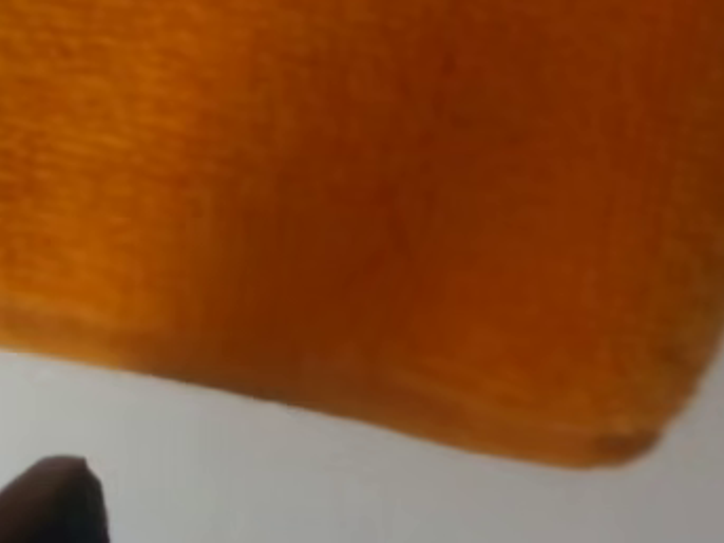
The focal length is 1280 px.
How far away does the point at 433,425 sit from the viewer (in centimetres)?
13.5

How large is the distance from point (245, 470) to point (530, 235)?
5.2 centimetres

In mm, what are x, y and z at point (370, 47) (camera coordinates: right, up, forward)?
(1, 21, 118)

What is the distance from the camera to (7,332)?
0.136m

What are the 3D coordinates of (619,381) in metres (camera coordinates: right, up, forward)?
(0.026, -0.011, 0.129)

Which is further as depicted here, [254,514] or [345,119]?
[254,514]

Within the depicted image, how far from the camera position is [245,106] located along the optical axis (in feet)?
0.399

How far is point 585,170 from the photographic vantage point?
0.396ft

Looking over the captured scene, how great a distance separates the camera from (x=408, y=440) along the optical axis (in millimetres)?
154

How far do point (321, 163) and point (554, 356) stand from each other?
0.030 m

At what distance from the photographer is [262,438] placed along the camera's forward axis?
155 mm

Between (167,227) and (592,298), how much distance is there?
0.042m

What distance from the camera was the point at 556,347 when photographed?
12.8 centimetres

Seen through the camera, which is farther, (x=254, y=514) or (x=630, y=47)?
(x=254, y=514)

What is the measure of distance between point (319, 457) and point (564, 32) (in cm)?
6.4

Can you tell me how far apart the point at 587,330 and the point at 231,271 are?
0.036 metres

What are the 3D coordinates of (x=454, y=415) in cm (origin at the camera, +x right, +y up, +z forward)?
(1.0, -1.5, 13.3)

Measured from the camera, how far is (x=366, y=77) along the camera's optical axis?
0.391ft

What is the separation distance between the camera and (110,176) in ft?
0.414

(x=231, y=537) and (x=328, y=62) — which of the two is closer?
(x=328, y=62)

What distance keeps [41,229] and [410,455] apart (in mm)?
52
